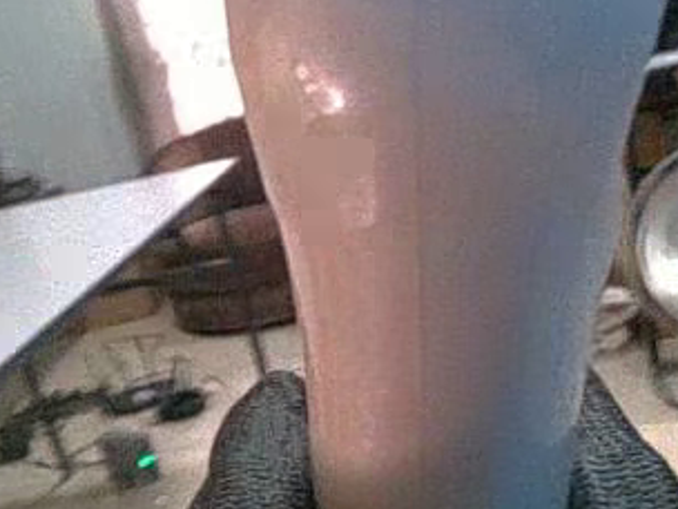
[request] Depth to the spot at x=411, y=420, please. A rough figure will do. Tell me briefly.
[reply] The spot at x=411, y=420 lies at roughly 0.06 m from the camera.
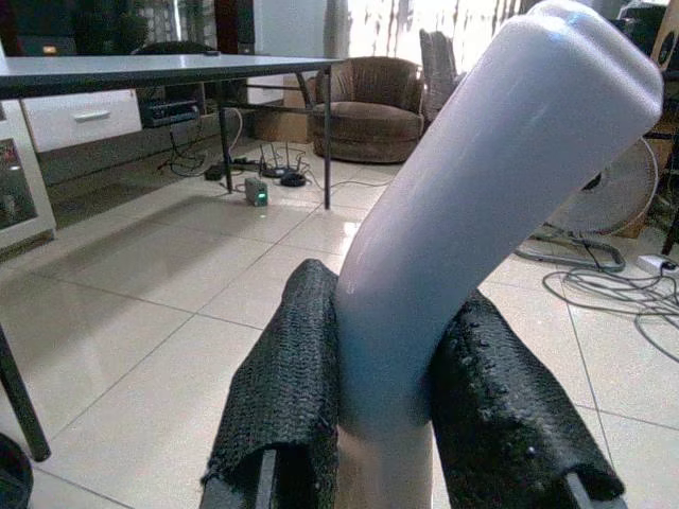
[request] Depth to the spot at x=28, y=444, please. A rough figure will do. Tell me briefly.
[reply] The spot at x=28, y=444 lies at roughly 0.78 m from the camera.
